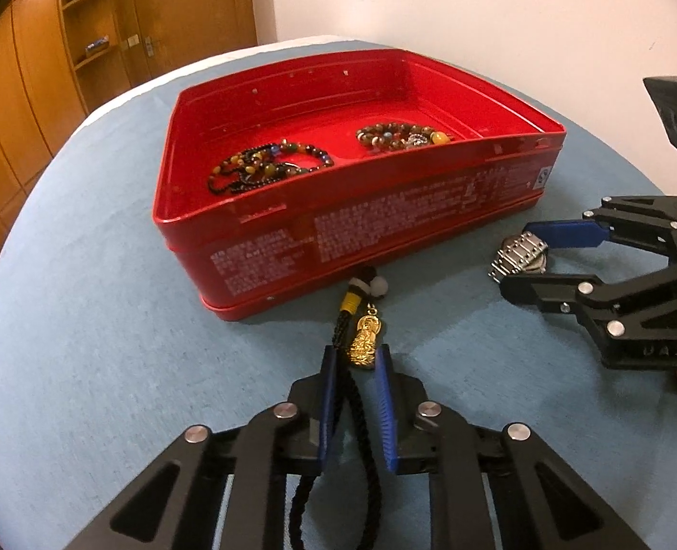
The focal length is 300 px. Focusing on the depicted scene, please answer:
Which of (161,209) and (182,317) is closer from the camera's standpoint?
(161,209)

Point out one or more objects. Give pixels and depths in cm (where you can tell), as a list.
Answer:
- red box (380, 225): 13.2 cm
- tabletop (92, 335)
- black braided cord (355, 412)

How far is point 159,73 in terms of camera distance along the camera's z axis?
1601 mm

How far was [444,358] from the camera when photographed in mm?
122

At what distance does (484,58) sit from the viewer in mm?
483

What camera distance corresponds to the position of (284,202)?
10.2cm

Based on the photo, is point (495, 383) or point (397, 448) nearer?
point (397, 448)

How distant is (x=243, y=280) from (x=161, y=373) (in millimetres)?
68

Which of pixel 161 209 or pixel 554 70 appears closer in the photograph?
pixel 161 209

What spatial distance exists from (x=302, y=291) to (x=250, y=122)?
0.733 feet

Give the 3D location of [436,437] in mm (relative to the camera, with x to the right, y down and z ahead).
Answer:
(26, 43, 66)

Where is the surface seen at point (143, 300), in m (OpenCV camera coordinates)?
(-0.119, 0.015, 0.150)

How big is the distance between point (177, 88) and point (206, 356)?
65.6 centimetres

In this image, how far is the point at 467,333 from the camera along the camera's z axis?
12.8 centimetres

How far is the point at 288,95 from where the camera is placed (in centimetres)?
26.5

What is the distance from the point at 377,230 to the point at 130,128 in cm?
49.5

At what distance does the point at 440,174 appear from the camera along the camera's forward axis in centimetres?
12.3

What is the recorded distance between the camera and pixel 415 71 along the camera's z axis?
263 millimetres
